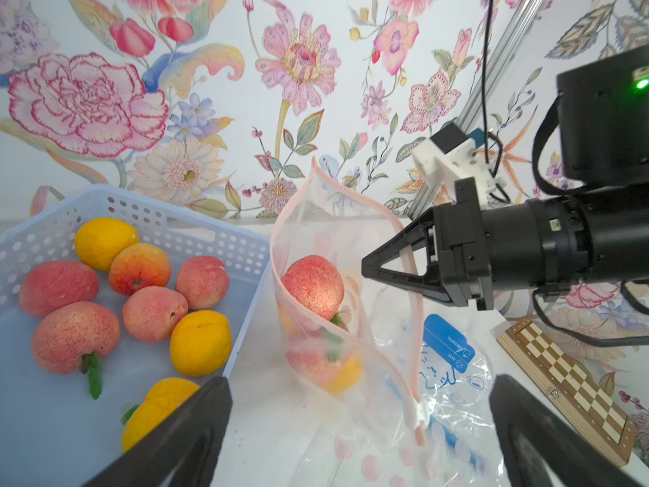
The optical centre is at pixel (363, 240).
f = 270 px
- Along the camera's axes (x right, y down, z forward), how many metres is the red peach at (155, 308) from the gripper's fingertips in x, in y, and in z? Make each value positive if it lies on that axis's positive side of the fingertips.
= [-0.227, 0.023, 0.205]
